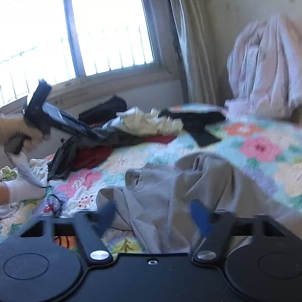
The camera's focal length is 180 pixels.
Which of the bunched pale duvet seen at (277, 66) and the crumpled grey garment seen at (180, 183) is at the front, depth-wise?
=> crumpled grey garment
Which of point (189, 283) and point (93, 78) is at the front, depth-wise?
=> point (189, 283)
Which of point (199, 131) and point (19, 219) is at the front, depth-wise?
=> point (19, 219)
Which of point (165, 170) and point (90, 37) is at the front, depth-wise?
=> point (165, 170)
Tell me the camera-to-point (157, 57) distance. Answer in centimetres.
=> 145.1
